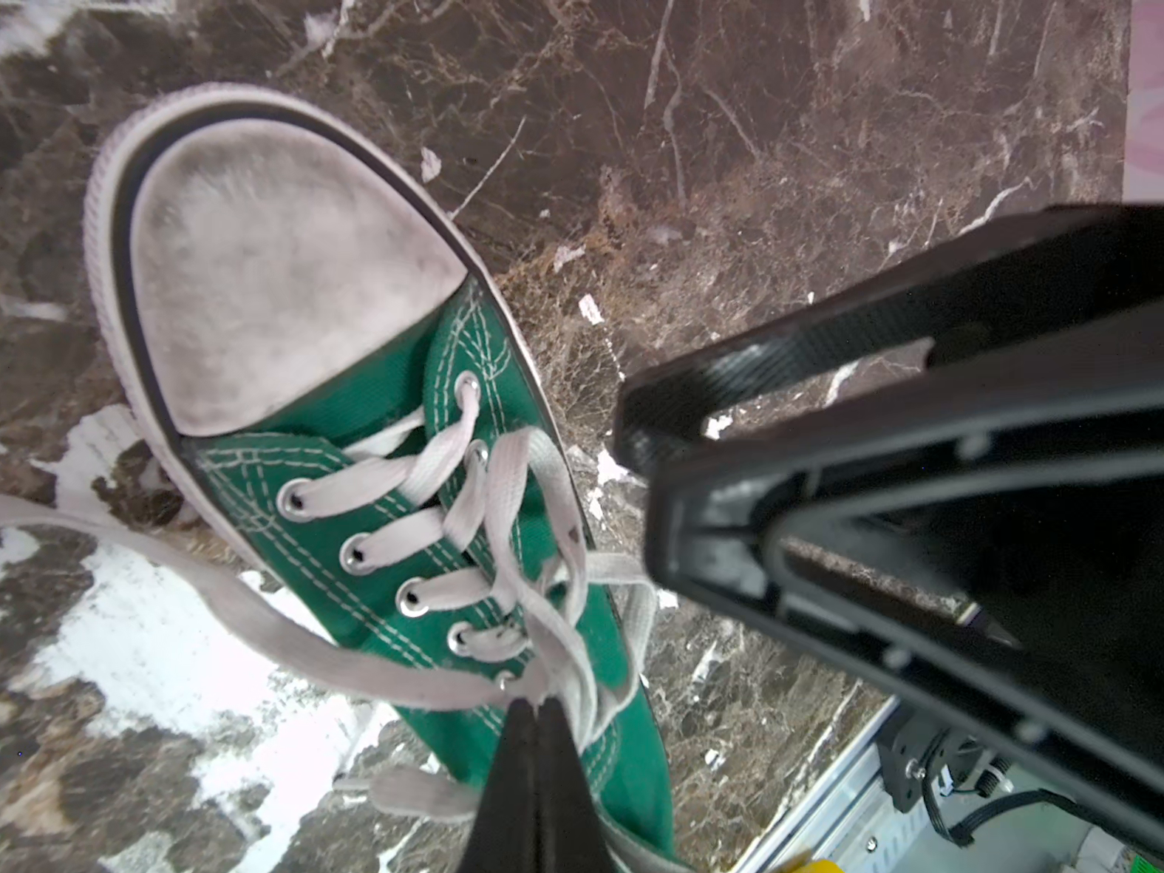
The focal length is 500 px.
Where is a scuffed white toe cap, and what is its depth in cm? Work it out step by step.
Location: (292, 263)
Edge pixels: (141, 329), (384, 180)
Size in pixels = sqrt((384 - 141)^2 + (329 - 180)^2) = 285 px
Real size: about 5.5 cm
Depth = focal length * real size / size in pixels = 500 * 5.5 / 285 = 9.6 cm
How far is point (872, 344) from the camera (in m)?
0.080
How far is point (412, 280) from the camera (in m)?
0.113
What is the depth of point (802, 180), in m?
0.217
